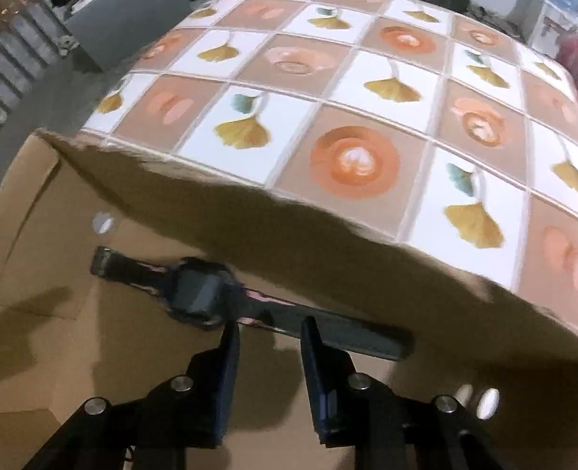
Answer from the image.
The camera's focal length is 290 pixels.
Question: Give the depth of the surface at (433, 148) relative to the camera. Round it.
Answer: 21cm

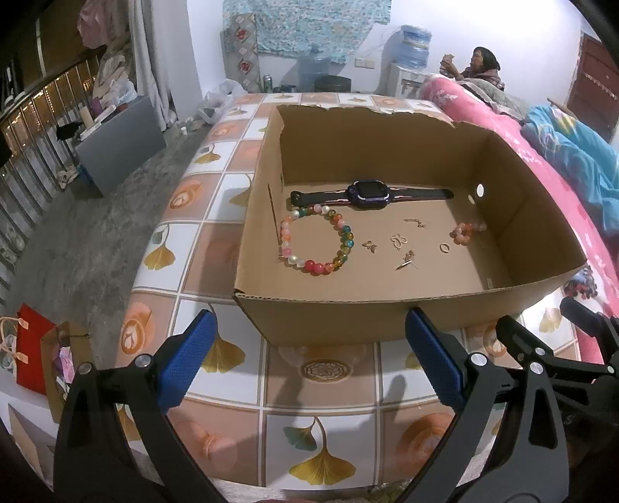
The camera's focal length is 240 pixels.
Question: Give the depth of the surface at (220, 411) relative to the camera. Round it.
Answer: 15cm

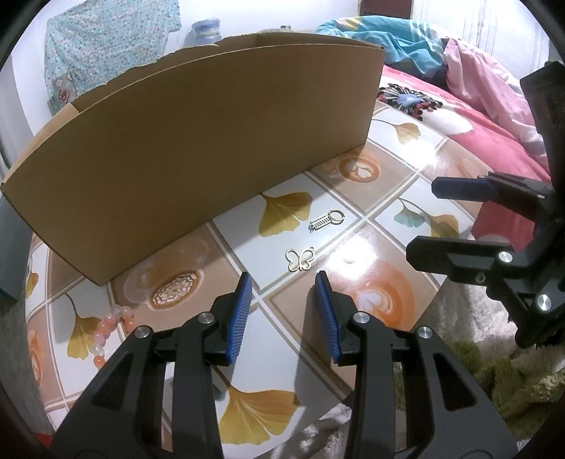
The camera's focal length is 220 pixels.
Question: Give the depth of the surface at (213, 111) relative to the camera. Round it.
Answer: 10cm

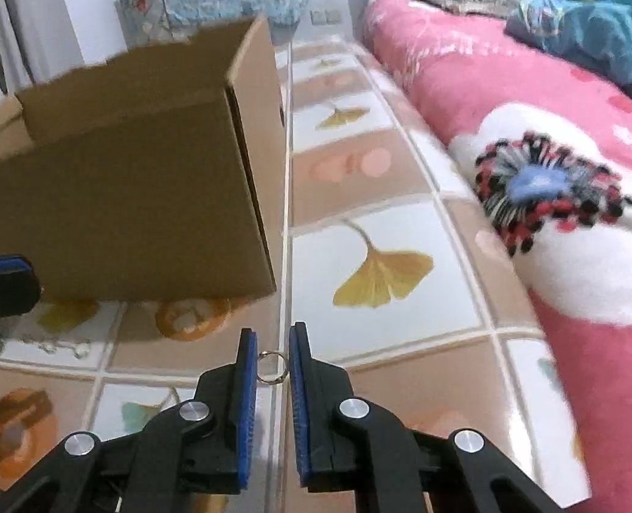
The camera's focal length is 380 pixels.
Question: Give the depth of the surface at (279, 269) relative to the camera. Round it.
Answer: 21cm

